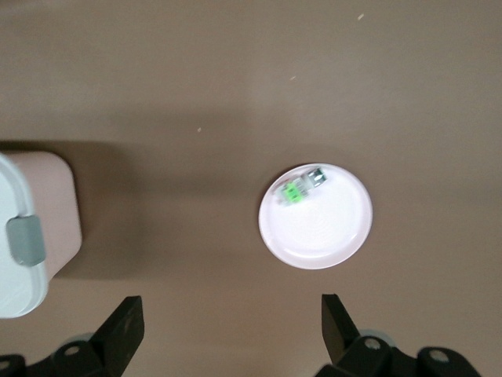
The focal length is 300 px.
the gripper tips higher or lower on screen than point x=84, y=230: Lower.
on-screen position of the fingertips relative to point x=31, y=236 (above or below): Below.
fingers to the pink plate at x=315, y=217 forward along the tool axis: 353 millimeters.
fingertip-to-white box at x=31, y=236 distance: 348 millimeters.
